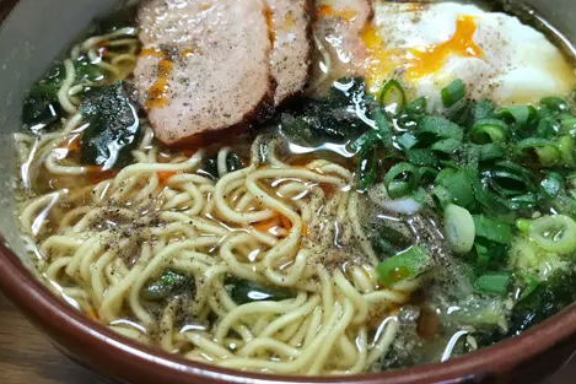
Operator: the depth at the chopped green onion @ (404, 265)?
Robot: About 11.4 inches.
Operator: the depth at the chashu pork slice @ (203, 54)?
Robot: About 13.3 inches.
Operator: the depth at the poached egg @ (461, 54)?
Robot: About 13.3 inches.
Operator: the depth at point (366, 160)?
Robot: About 12.5 inches.
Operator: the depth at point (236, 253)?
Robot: About 11.8 inches.
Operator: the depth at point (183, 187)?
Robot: About 12.3 inches.
